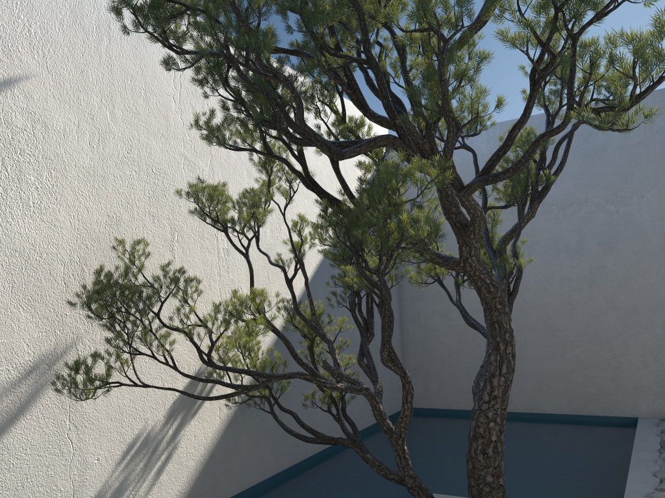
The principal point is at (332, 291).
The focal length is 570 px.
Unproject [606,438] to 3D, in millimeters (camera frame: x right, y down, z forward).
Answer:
(2160, 1162, 4523)

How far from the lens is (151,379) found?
10.1 feet

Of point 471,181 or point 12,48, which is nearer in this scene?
point 471,181

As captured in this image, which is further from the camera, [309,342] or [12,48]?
[309,342]

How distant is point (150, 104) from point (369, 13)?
4.75 ft

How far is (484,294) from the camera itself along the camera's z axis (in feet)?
8.74

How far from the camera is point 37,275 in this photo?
2556mm

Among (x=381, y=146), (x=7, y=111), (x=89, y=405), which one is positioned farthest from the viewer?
(x=89, y=405)

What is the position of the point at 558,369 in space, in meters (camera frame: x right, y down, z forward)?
(2.06, 0.72, 5.23)

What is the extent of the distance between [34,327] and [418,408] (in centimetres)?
418

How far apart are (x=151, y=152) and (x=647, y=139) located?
4044mm

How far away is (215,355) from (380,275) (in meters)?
1.64

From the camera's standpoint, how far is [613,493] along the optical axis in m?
3.35

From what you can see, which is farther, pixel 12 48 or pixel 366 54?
pixel 12 48

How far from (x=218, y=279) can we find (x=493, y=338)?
1.76 metres

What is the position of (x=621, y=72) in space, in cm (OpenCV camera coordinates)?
(70, -53, 140)

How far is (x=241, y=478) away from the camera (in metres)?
3.67

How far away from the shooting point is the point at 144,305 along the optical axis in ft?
7.82

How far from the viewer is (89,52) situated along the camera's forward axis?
113 inches

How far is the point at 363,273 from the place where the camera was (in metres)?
2.32

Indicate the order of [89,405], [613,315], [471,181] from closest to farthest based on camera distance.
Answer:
[471,181], [89,405], [613,315]

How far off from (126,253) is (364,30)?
1.47 meters

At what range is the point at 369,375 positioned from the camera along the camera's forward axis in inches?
121
